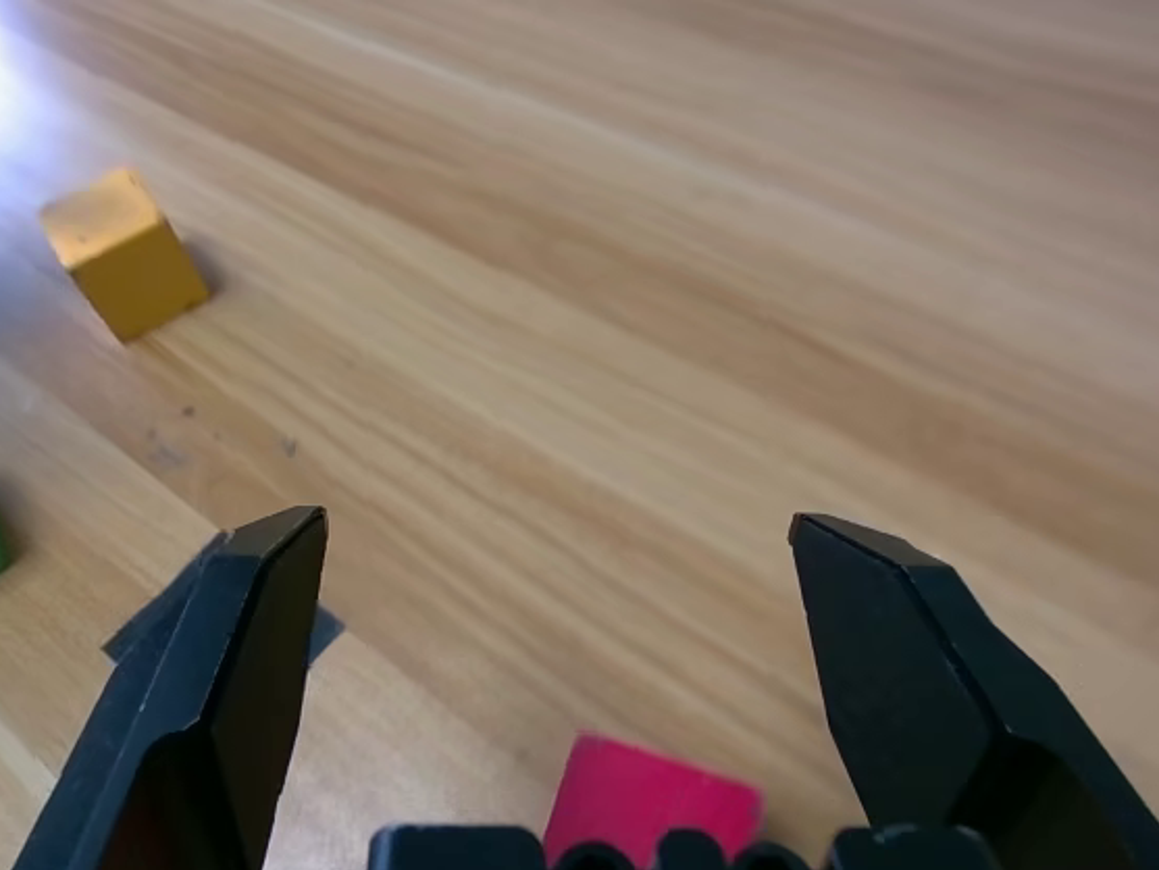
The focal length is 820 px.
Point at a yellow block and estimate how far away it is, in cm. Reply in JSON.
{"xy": [111, 234], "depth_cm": 30.3}
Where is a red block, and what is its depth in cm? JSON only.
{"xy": [623, 796], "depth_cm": 18.0}
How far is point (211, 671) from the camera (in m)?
0.08
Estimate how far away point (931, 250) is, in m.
0.30
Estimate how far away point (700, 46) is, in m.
0.41
